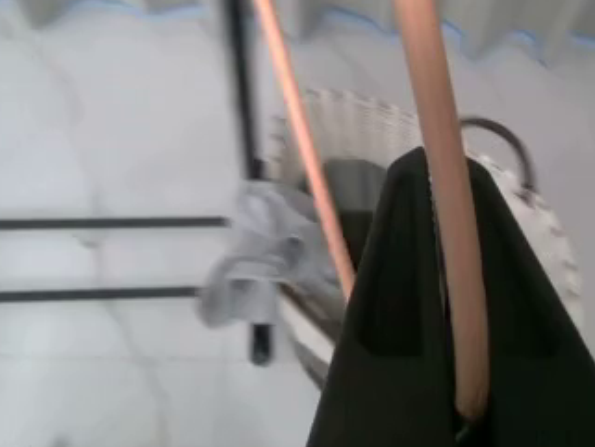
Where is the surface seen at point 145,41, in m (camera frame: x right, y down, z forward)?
(-0.350, -0.427, 1.437)

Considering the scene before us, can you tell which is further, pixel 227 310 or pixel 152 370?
pixel 152 370

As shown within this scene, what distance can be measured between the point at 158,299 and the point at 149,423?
220 millimetres

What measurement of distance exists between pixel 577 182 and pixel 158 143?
93.3cm

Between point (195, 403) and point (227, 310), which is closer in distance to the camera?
point (227, 310)

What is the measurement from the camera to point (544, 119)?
1371 mm

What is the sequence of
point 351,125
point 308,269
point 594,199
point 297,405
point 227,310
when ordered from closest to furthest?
1. point 308,269
2. point 227,310
3. point 351,125
4. point 297,405
5. point 594,199

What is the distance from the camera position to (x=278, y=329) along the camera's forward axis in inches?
45.45

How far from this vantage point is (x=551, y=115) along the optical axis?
137.4 cm

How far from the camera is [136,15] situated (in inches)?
57.71

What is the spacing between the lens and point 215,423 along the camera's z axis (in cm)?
109.5

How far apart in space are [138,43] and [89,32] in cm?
11.4

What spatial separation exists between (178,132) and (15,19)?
49.2cm

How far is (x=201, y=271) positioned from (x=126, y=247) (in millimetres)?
153

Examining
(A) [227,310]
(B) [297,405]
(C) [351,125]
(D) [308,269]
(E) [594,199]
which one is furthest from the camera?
(E) [594,199]

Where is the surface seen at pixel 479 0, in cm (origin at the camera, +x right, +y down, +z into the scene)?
(41.4, -51.1, 130.5)

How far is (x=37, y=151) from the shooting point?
1.31m

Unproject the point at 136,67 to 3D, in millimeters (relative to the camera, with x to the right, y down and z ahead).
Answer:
(-361, -357, 1406)

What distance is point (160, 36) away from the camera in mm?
1442

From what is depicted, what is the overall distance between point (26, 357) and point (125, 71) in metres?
0.64

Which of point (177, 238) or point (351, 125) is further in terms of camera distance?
point (177, 238)

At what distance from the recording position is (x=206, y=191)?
1.28 metres

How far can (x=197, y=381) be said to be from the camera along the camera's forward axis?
1.12 meters
